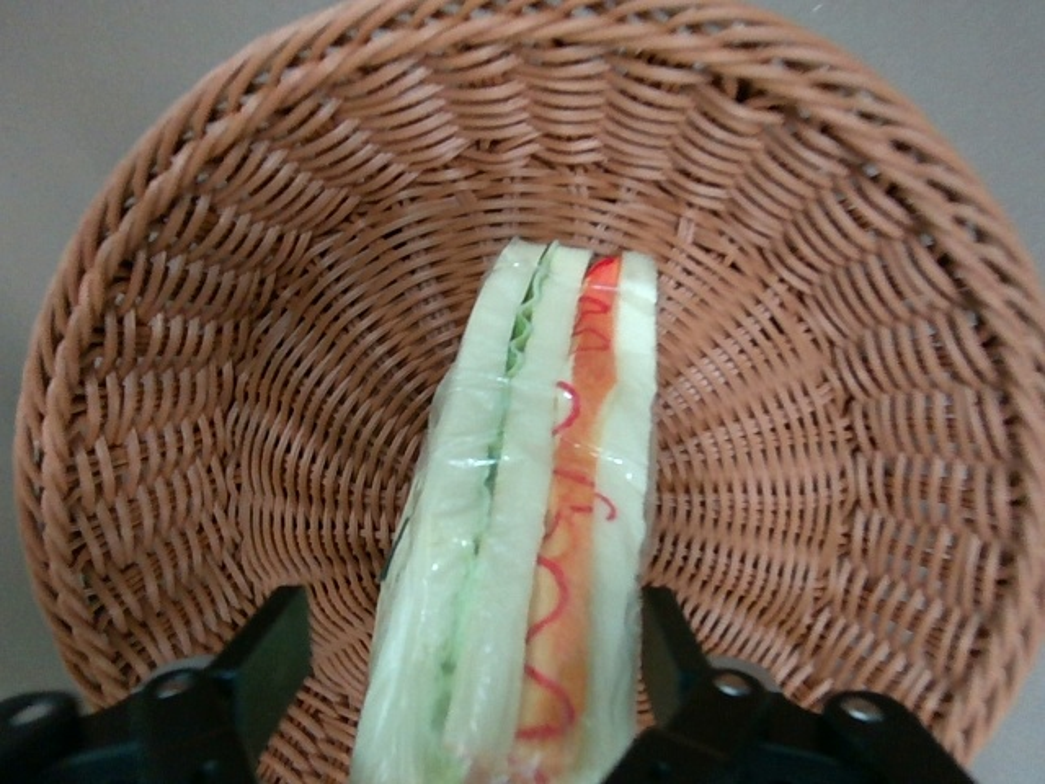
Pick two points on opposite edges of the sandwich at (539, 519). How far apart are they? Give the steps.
True span ≈ 5.5 cm
Edges: (405, 508), (649, 528)
Span in the image = sqrt((649 - 405)^2 + (528 - 508)^2) = 245 px
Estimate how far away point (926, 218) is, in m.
0.155
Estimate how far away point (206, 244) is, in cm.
18.0
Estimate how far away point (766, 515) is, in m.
0.218
